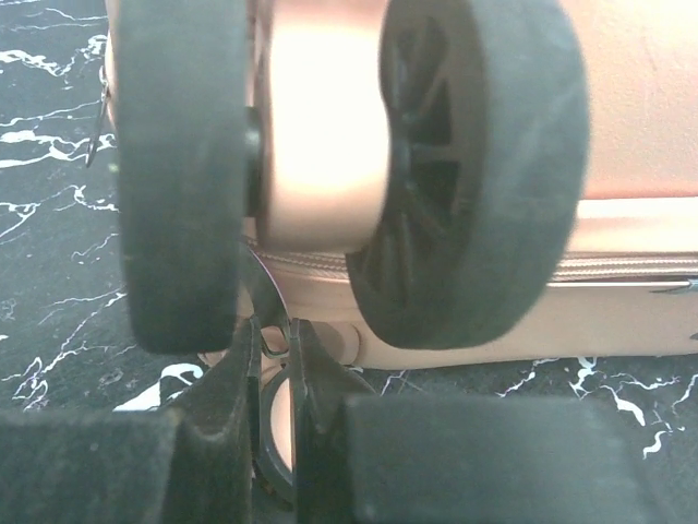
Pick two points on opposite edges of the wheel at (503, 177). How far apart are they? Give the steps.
Real size ≈ 2.2 cm
Endpoints: (390, 159), (580, 190)
Size in the image = √((580 - 390)² + (190 - 159)²) = 193 px
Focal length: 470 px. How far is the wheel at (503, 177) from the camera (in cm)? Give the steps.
Depth = focal length × real size / size in the image = 470 × 2.2 / 193 = 5.4 cm
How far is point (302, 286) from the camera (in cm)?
15.1
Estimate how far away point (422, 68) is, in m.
0.061
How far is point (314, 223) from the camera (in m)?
0.063
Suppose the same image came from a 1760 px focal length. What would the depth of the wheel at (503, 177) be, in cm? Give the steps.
Depth = focal length × real size / size in the image = 1760 × 2.2 / 193 = 20.1 cm
